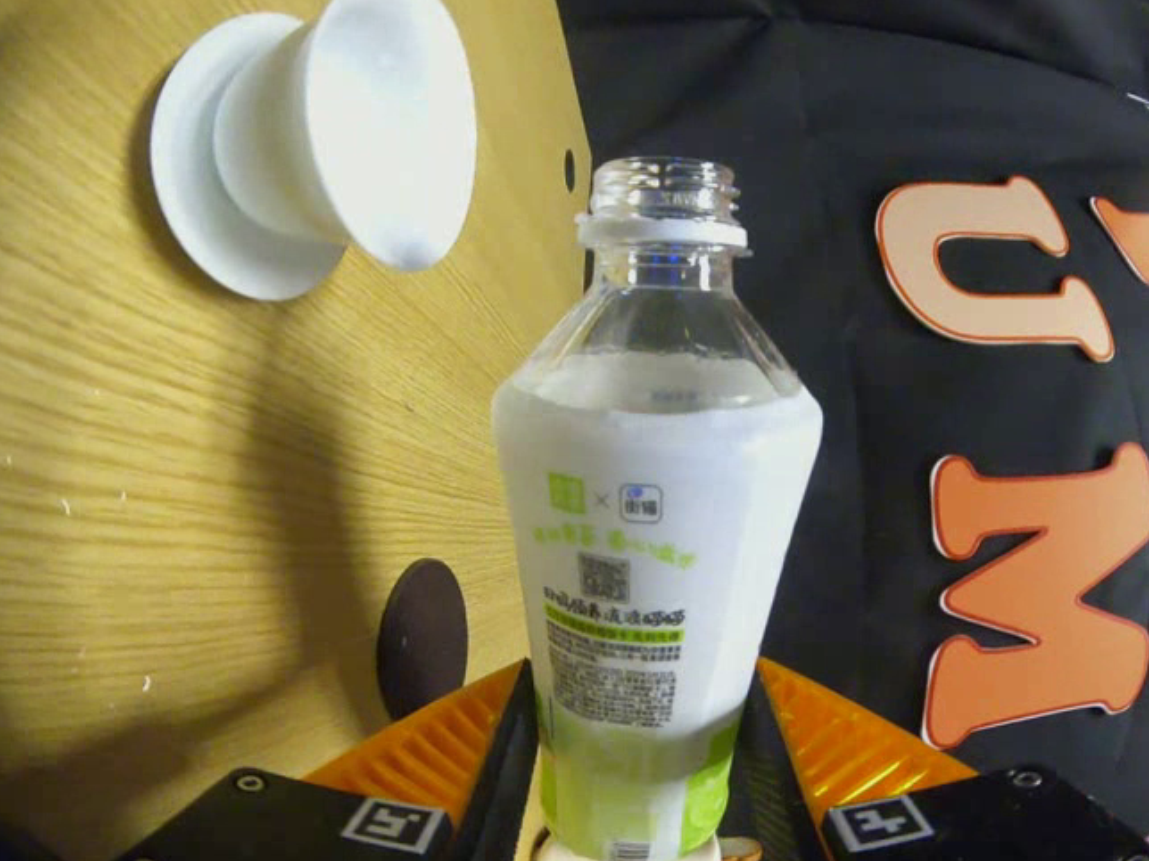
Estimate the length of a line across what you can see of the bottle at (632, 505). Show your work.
True span ≈ 5.1 cm
Edge pixels: (503, 472), (786, 545)
Span in the image = √((786 − 503)² + (545 − 472)²) = 292 px
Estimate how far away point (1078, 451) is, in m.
0.460
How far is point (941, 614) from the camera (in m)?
0.448
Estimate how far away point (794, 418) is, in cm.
8.7
